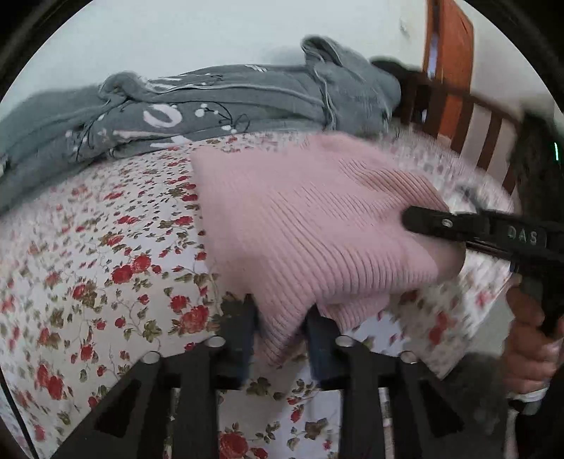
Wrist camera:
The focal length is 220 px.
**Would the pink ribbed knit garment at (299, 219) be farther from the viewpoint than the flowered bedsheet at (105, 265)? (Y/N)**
N

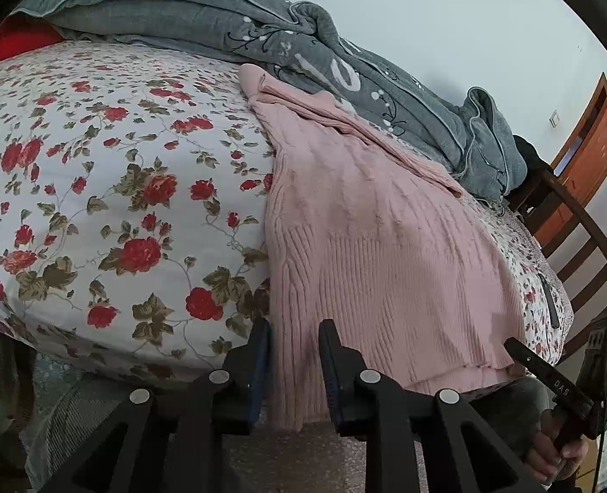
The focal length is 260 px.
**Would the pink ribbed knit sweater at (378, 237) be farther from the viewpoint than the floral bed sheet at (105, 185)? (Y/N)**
Y

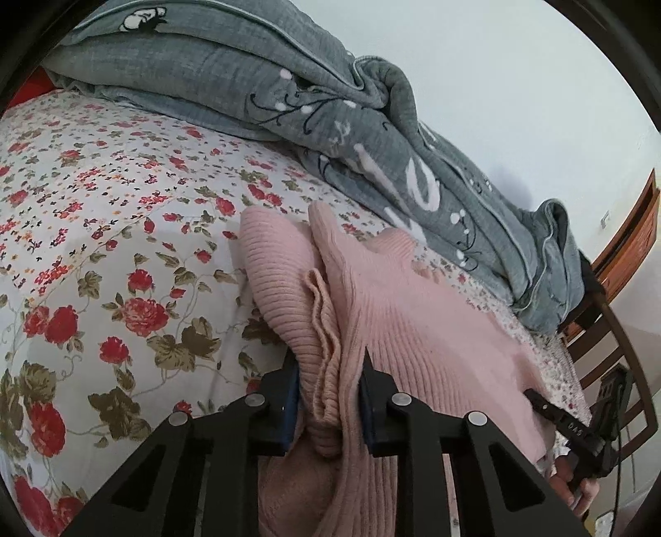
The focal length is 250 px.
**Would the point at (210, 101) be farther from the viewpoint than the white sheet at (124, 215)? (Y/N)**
Y

